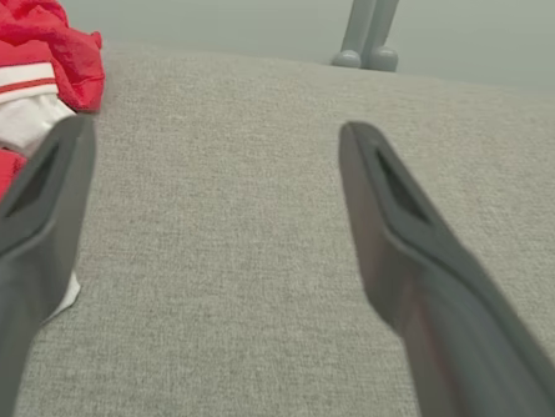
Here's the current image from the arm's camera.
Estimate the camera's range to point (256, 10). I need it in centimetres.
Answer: 72.9 centimetres.
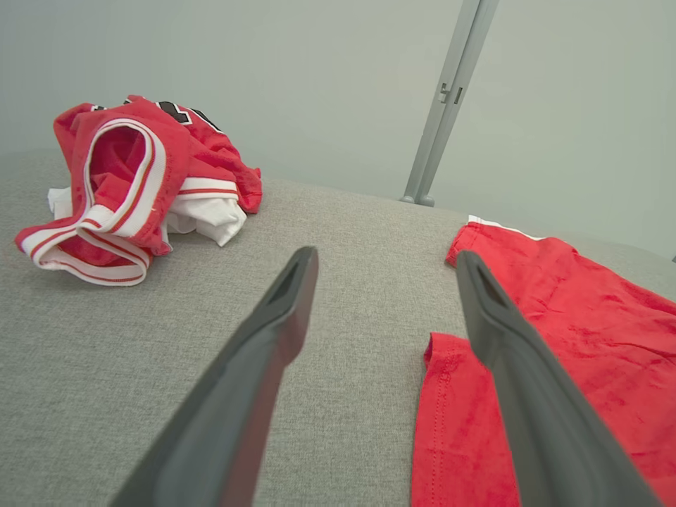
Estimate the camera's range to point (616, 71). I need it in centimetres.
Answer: 64.4 centimetres.
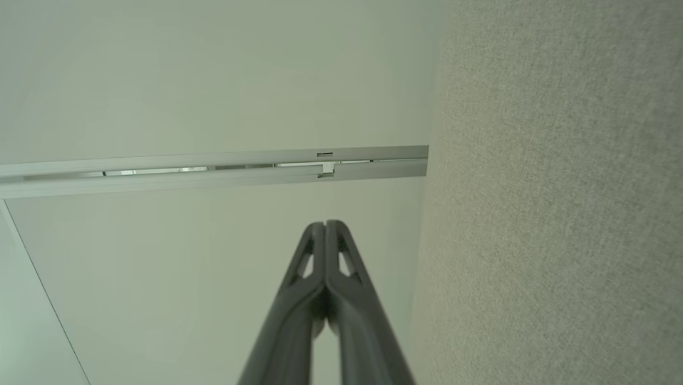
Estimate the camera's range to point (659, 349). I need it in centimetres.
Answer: 13.7 centimetres.
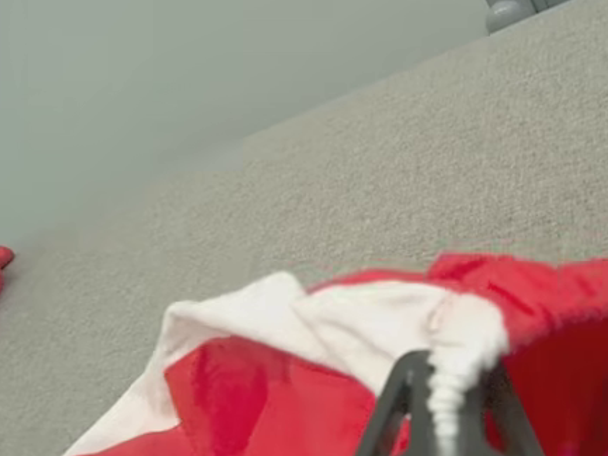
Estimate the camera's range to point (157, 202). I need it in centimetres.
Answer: 45.0 centimetres.
